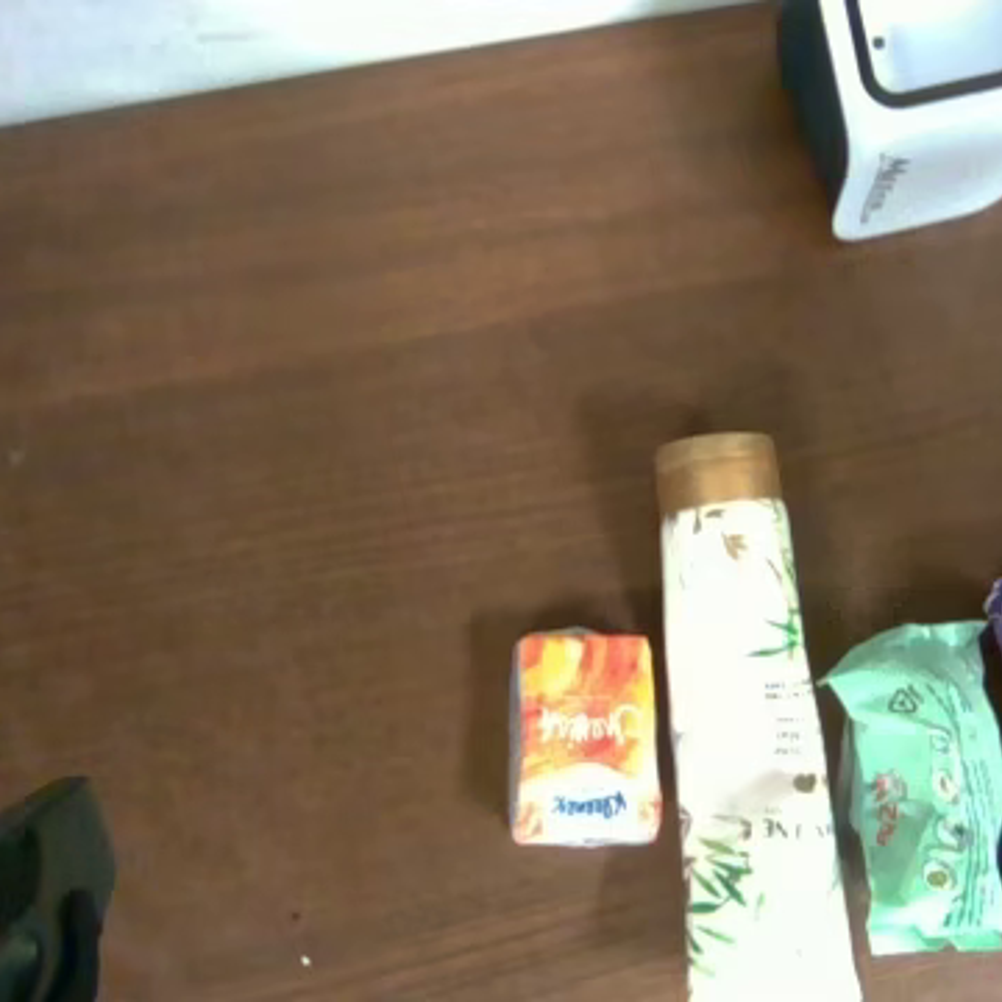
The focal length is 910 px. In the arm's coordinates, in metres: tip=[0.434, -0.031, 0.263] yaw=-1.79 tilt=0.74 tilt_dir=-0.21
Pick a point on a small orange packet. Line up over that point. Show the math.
Small orange packet: pixel (588, 797)
Going straight down, the gripper lands at: (559, 787)
Offset right in the image ≈ 0.011 m
Offset up in the image ≈ -0.004 m
Image right, in the arm's axes = (cos(yaw), sin(yaw)) = (cos(-1.79), sin(-1.79)) = (-0.217, -0.976)
Image up, in the arm's axes = (-sin(yaw), cos(yaw)) = (0.976, -0.217)
Move = offset right × image right + offset up × image up = 0.011 × (-0.217, -0.976) + (-0.004) × (0.976, -0.217) = (-0.006, -0.010) m
Target = tip + move = (0.434, -0.031) + (-0.006, -0.010) = (0.428, -0.041) m
Distance to move = √((-0.006)² + (-0.010)²) = 0.012 m
Already lined up (within 0.02 m)? 0.012 < 0.02, so yes
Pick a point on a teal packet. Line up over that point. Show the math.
Teal packet: pixel (928, 777)
Going straight down, the gripper lands at: (559, 787)
Offset right in the image ≈ 0.128 m
Offset up in the image ≈ 0.004 m
Image right, in the arm's axes = (cos(yaw), sin(yaw)) = (cos(-1.79), sin(-1.79)) = (-0.217, -0.976)
Image up, in the arm's axes = (-sin(yaw), cos(yaw)) = (0.976, -0.217)
Move = offset right × image right + offset up × image up = 0.128 × (-0.217, -0.976) + 0.004 × (0.976, -0.217) = (-0.024, -0.126) m
Target = tip + move = (0.434, -0.031) + (-0.024, -0.126) = (0.410, -0.157) m
Distance to move = √((-0.024)² + (-0.126)²) = 0.128 m
Already lined up (within 0.02 m)? 0.128 ≥ 0.02, so no
